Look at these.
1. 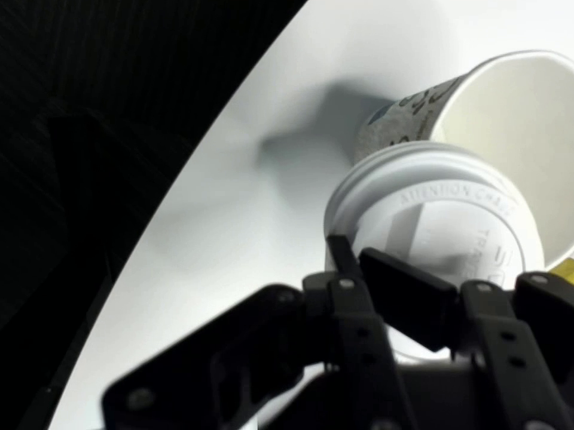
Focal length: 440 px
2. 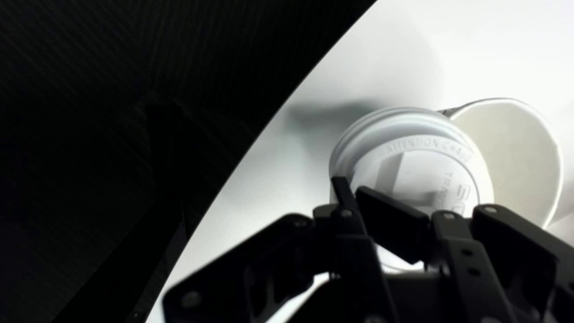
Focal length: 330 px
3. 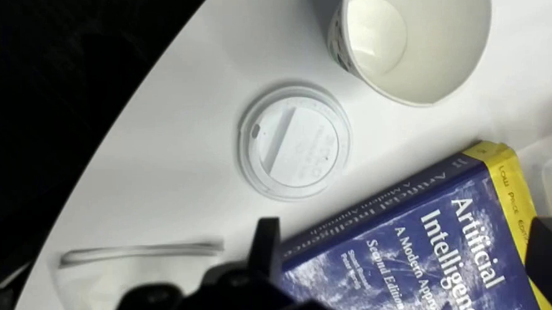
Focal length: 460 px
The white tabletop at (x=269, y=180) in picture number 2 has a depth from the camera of 11 inches.
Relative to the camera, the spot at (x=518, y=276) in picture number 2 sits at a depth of 4 inches.
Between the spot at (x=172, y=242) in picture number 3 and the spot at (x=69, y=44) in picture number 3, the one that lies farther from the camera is the spot at (x=69, y=44) in picture number 3.
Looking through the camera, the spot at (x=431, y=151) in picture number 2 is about 6 inches away.
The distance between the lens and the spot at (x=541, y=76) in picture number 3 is 14 inches.
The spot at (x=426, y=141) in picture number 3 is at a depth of 14 inches.
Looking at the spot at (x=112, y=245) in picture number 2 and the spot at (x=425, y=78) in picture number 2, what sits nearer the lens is the spot at (x=425, y=78) in picture number 2.
